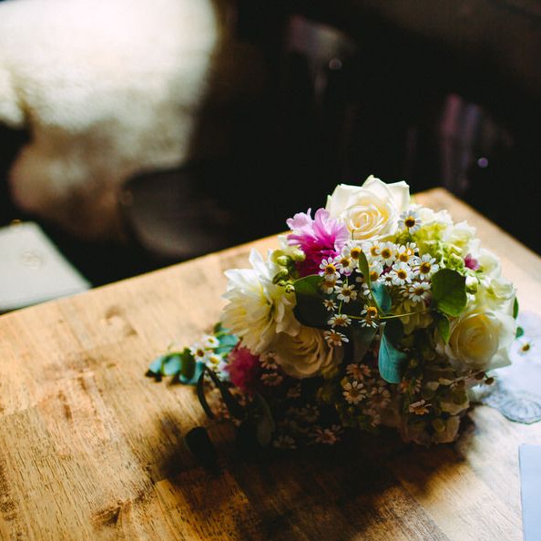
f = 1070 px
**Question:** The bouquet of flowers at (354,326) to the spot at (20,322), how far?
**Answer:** 34.3 centimeters

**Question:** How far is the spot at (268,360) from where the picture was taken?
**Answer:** 83.7 centimeters

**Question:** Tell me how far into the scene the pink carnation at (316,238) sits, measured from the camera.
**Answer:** 81.6 centimeters

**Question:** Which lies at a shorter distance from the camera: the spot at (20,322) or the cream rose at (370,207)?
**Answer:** The cream rose at (370,207)

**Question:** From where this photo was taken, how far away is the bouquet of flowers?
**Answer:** 80.4 centimeters

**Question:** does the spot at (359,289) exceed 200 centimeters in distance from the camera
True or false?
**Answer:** False

